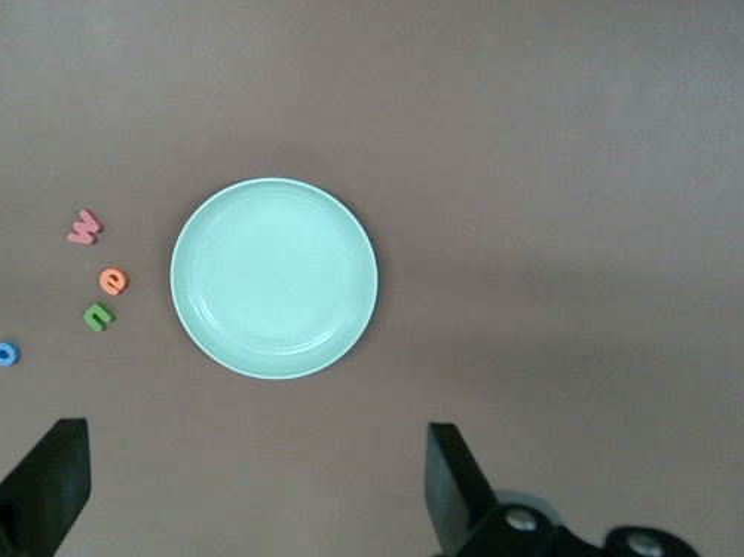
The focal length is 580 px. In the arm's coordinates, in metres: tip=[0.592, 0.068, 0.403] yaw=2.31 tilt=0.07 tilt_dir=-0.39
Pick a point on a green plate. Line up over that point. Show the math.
Green plate: pixel (275, 279)
Going straight down, the gripper lands at: (311, 228)
Offset right in the picture ≈ -0.036 m
Offset up in the picture ≈ -0.053 m
Picture right, in the arm's axes = (cos(yaw), sin(yaw)) = (cos(2.31), sin(2.31)) = (-0.674, 0.739)
Picture up, in the arm's axes = (-sin(yaw), cos(yaw)) = (-0.739, -0.674)
Move = offset right * picture right + offset up * picture up = -0.036 * (-0.674, 0.739) + (-0.053) * (-0.739, -0.674) = (0.063, 0.009) m
New position = tip + move = (0.592, 0.068) + (0.063, 0.009) = (0.655, 0.077) m
Distance to move = sqrt(0.063^2 + 0.009^2) = 0.064 m
Lined up to begin with (within 0.02 m)? 0.064 >= 0.02, so no
